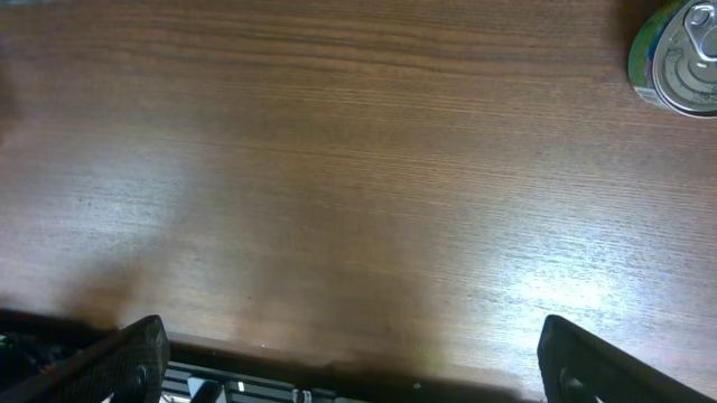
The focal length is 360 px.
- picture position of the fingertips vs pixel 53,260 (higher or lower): lower
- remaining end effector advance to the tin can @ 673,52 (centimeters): 15.9
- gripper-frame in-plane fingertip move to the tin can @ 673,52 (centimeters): right 18.6, up 6.3
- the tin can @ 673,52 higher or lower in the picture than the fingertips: higher
